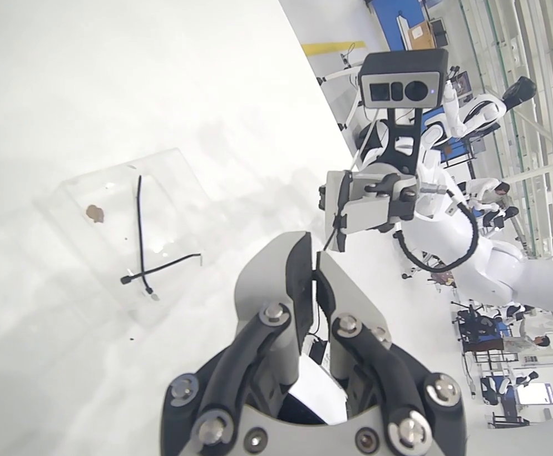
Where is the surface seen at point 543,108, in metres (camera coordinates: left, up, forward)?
(-4.799, 2.233, 4.171)

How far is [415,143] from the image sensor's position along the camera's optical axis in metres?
0.25

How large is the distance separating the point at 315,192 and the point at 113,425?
16.41 inches

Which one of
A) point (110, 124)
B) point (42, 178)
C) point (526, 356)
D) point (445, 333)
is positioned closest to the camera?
point (42, 178)

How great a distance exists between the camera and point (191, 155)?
302 mm

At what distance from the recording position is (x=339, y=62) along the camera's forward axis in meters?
3.05

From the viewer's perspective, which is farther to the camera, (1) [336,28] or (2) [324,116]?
(1) [336,28]

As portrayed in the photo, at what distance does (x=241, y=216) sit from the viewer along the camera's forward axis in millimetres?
333

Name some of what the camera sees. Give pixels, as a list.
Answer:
- zip tie [328, 240]

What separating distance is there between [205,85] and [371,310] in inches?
13.67

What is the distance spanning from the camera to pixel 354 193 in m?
0.23

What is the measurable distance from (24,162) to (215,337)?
0.20 m

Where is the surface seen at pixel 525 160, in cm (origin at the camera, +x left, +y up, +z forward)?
(-475.0, 135.0, 449.9)

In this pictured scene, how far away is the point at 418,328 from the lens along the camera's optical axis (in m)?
2.87

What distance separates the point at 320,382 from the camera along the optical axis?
0.75 metres

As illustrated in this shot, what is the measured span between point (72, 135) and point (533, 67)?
6598 mm

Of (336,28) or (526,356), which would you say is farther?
(526,356)

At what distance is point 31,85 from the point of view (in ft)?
0.69
